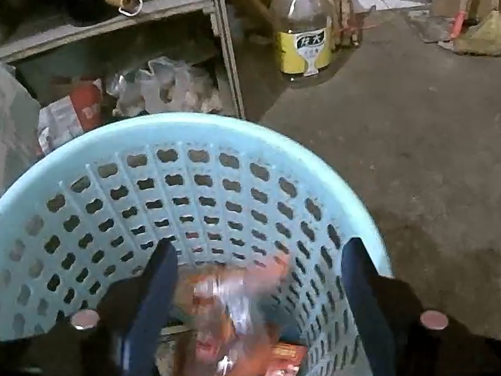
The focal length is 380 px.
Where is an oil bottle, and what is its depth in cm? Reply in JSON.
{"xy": [303, 30], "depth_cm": 98.0}
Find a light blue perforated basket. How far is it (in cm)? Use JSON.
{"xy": [230, 190], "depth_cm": 28.5}
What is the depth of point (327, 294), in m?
0.244
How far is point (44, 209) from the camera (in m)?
0.240
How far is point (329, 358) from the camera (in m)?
0.219
